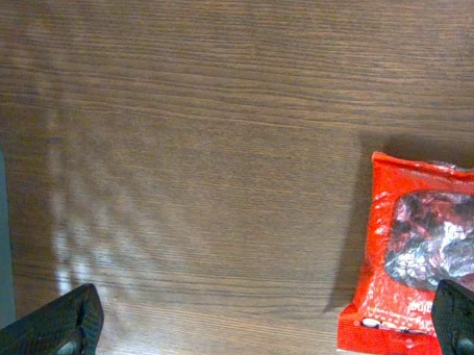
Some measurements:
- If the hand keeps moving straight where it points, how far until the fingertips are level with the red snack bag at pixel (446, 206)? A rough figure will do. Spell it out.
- fourteen centimetres
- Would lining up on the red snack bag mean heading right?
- yep
